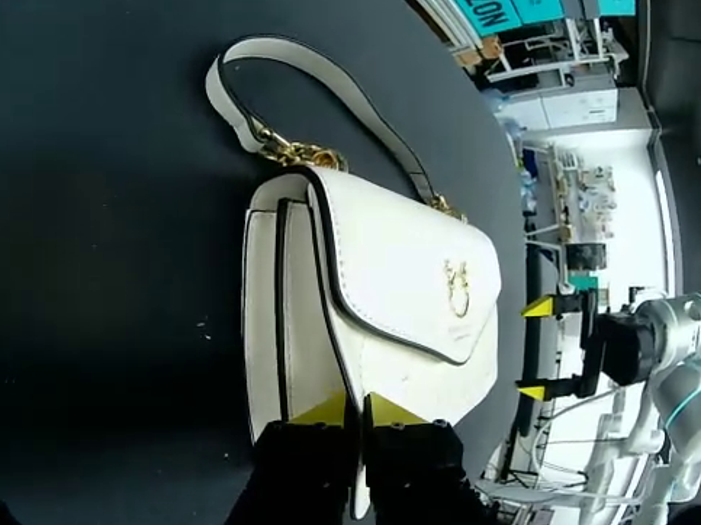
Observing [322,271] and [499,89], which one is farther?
[499,89]

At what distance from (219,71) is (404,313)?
13.0cm

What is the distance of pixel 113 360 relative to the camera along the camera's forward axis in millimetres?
84

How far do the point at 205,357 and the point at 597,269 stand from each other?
4987 mm

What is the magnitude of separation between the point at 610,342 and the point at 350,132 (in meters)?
0.357

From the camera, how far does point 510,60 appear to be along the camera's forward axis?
270.6 cm

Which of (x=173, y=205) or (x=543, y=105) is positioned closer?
(x=173, y=205)

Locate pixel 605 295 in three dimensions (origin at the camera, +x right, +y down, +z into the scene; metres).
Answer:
(3.908, 0.407, 3.491)

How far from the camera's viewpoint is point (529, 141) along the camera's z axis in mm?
3967

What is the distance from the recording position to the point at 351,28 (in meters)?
0.205

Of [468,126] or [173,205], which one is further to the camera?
[468,126]

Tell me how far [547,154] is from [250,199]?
5358 mm

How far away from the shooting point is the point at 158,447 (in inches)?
3.53

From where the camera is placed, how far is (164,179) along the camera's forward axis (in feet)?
0.344

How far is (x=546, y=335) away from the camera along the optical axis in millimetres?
1058

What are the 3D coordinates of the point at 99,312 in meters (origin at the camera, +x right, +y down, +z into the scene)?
(-0.090, 0.016, 0.082)

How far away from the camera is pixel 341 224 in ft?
0.321
